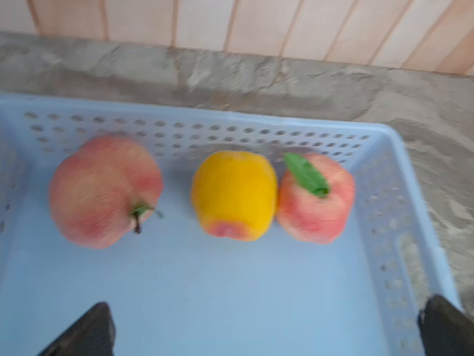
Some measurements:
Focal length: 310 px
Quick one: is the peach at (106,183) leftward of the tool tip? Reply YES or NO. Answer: YES
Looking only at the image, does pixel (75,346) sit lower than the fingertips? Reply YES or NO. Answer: YES.
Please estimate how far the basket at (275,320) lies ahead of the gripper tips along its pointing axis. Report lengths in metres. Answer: The basket at (275,320) is 0.108 m ahead.
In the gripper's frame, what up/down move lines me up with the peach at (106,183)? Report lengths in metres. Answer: Go 0.039 m down.
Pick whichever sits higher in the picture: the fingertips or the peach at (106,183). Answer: The peach at (106,183) is higher in the picture.
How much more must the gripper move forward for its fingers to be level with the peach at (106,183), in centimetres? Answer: 11.6 cm along the approach axis.
